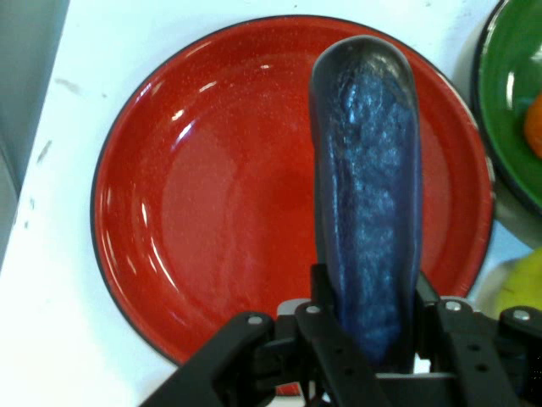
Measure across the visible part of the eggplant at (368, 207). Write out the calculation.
Actual size: about 10.1 cm
Edges: (361, 37), (375, 366)
Size in the image = sqrt((375 - 361)^2 + (366 - 37)^2) = 329 px
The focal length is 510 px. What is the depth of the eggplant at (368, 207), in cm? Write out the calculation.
Distance = focal length * actual size / size in the image = 510 * 10.1 / 329 = 15.7 cm
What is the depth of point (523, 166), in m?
0.320
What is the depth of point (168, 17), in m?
0.388
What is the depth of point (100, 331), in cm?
33.3
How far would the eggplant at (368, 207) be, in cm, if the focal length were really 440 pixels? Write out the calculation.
Distance = focal length * actual size / size in the image = 440 * 10.1 / 329 = 13.5 cm
